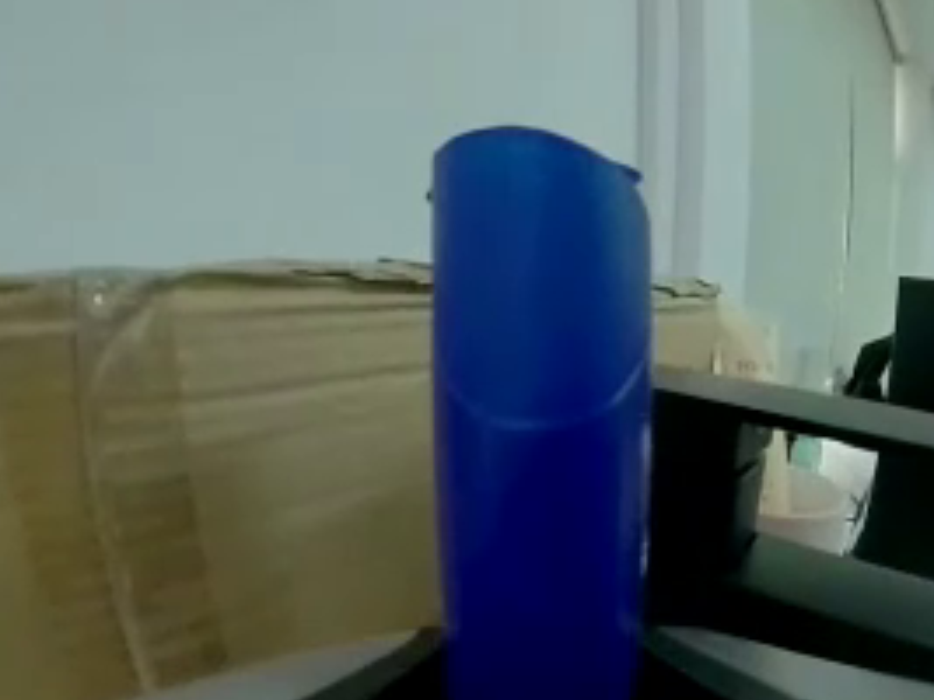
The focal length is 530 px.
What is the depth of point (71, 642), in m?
0.10
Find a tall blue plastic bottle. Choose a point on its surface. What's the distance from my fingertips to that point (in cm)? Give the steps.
Where the fingertips would meet: at (556, 623), depth ≈ 11.0 cm
Tall blue plastic bottle: at (536, 222), depth ≈ 7.4 cm
Forward = object depth − fingertip depth = 7.4 − 11.0 = -3.6 cm
Right of the fingertips ≈ -0.6 cm
Down from the fingertips ≈ -7.6 cm
Distance = √(forward² + right² + down²) = √((-3.6)² + (-0.6)² + (-7.6)²) = 8.4 cm
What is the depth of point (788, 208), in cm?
119.1
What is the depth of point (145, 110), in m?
0.13
